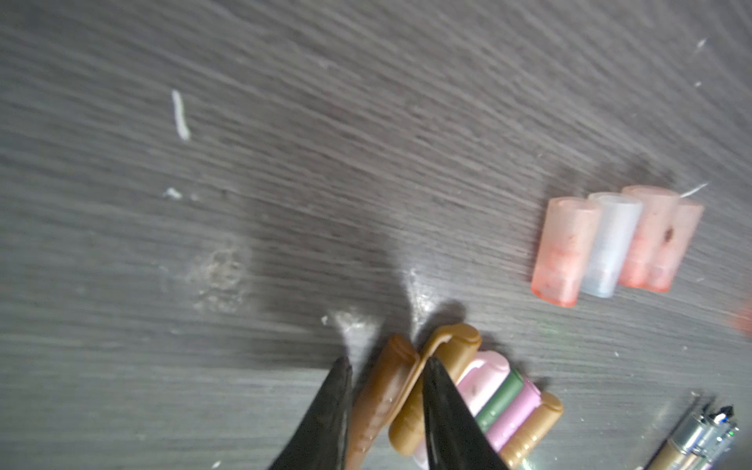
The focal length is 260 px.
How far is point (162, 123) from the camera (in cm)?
6.1
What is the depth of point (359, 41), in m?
0.065
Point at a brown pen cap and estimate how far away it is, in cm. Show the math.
Pixel: (398, 361)
Edges: (359, 394), (393, 413)
Size in pixels = sqrt((393 - 359)^2 + (413 - 394)^2) = 39 px
Physical size ≈ 1.5 cm
Depth = focal length * physical size / size in pixels = 260 * 1.5 / 39 = 10.0 cm
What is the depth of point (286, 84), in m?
0.065
